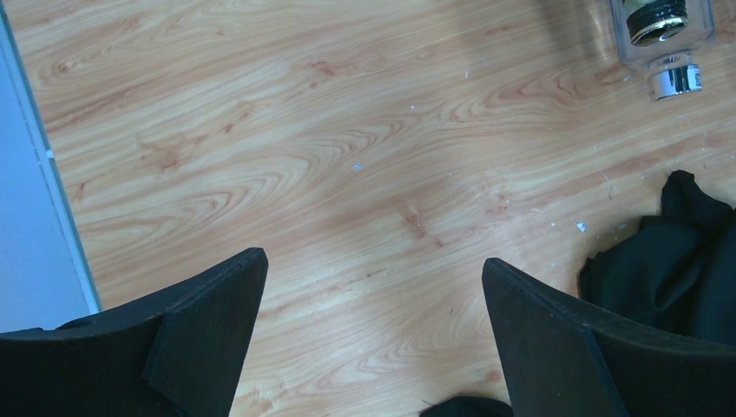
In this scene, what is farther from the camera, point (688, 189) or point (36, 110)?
point (36, 110)

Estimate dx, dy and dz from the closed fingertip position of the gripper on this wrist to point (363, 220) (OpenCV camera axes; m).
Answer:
(-0.011, -0.011, 0.226)

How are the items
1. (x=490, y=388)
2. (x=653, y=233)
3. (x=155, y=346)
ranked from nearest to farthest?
(x=155, y=346) → (x=653, y=233) → (x=490, y=388)

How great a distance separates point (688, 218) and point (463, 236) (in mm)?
218

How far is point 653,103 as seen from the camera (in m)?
0.380

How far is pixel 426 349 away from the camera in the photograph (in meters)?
0.371

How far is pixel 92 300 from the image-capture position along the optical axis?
373 millimetres

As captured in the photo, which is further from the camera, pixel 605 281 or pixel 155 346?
pixel 605 281

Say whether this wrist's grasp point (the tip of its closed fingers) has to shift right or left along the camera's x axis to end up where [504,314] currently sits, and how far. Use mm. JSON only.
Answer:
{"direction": "right", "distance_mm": 43}

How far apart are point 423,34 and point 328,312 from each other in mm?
297

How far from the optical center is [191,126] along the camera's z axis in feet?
1.240

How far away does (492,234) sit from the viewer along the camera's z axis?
0.375 metres

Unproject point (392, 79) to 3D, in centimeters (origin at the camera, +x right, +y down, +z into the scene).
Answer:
(1.8, -13.5, 38.0)

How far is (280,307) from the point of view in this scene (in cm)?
37.2

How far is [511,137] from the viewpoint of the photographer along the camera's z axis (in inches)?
14.91

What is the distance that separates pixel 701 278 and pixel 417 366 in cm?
27.0

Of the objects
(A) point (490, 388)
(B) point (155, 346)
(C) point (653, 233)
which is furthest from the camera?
(A) point (490, 388)

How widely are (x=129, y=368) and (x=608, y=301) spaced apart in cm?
37.8

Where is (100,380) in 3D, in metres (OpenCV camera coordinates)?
(-0.046, 0.028, 0.062)

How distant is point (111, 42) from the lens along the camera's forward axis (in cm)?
38.0

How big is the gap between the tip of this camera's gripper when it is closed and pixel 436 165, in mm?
245

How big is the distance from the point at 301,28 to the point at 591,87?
303 mm

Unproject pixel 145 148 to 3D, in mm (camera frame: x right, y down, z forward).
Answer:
(-233, -65, 377)

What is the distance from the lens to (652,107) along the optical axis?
0.380 m

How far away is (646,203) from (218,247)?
43.4cm

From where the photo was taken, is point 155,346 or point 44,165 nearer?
point 155,346

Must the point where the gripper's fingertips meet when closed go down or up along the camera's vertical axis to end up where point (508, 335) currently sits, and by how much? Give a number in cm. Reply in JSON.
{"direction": "down", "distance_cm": 2.0}
